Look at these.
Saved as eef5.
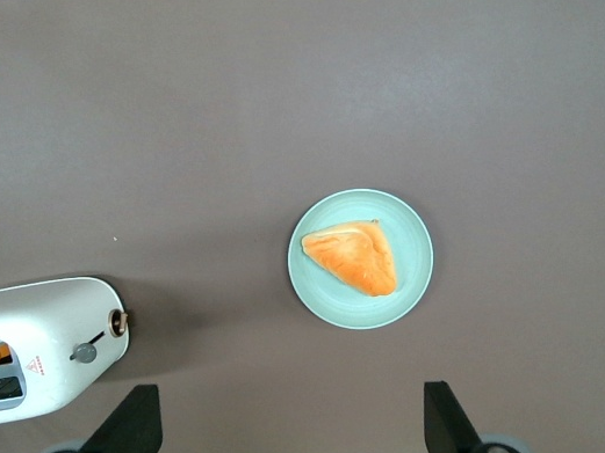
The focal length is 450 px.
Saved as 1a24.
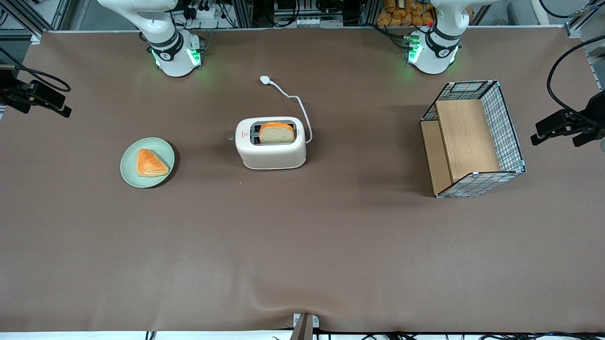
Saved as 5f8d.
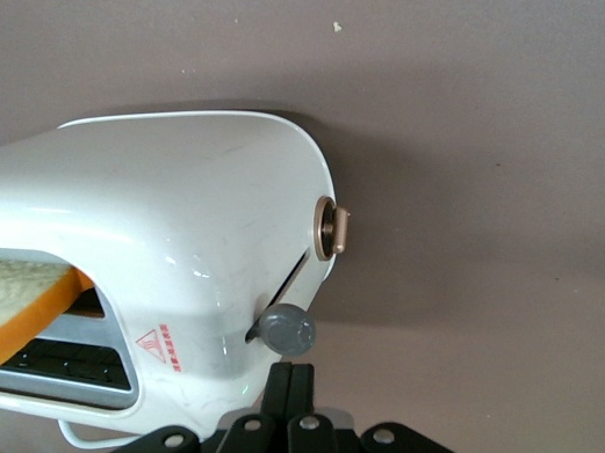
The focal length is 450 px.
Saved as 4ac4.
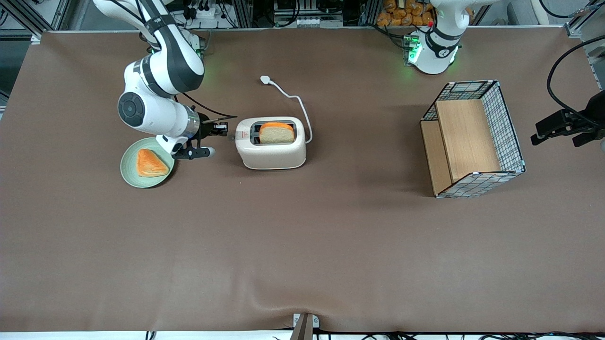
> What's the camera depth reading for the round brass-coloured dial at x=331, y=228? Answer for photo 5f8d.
0.271 meters from the camera.
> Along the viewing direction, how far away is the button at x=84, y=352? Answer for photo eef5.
The button at x=84, y=352 sits about 0.529 meters away.
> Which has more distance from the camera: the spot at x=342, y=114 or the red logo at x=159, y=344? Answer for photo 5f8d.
It's the spot at x=342, y=114.
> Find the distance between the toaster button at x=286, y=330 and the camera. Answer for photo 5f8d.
About 0.182 meters.
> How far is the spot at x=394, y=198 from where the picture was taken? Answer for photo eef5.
It's roughly 0.607 meters from the lens.
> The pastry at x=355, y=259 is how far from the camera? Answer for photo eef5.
Estimated at 0.590 meters.
